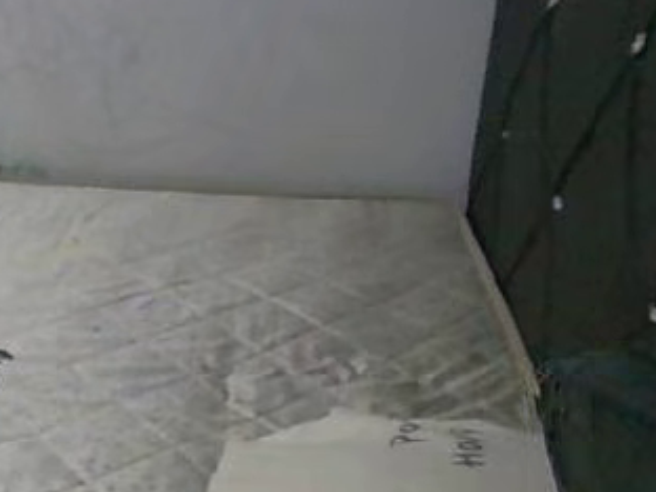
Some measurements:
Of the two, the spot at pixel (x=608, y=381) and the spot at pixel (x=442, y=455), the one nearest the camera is the spot at pixel (x=608, y=381).
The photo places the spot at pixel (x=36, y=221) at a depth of 121.7 cm.
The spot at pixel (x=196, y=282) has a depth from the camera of 107.7 cm.
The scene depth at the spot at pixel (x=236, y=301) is 103.8 cm.
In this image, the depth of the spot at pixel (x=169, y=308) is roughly 101.4 cm.
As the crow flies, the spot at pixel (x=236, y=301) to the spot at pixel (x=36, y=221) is 37.6 cm.
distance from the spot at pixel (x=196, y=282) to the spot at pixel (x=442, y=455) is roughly 57.1 cm
